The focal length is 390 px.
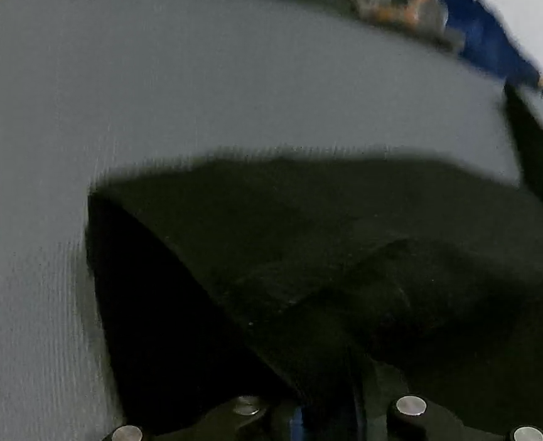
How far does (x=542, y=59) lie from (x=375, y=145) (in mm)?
782

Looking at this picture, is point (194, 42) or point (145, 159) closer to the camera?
point (145, 159)

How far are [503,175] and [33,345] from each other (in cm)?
50.2

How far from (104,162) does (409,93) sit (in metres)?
0.367

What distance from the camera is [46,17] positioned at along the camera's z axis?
0.313 metres

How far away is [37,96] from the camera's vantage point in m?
0.257

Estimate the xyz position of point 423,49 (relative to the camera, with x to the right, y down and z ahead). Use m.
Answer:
(0.245, -0.290, 0.567)

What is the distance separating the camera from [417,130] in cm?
39.9

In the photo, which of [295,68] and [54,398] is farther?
[295,68]

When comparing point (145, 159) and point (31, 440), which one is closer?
point (31, 440)

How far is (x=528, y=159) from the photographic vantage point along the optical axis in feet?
1.515

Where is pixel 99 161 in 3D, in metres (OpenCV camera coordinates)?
(-0.119, -0.040, 0.246)

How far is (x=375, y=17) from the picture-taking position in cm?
53.1

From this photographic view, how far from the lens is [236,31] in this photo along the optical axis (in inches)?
15.48

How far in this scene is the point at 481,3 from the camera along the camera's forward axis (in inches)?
21.98

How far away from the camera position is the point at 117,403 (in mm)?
169

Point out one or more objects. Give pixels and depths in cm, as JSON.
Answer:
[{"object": "grey bed", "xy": [10, 157], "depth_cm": 22.2}]

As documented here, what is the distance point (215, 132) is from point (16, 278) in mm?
181
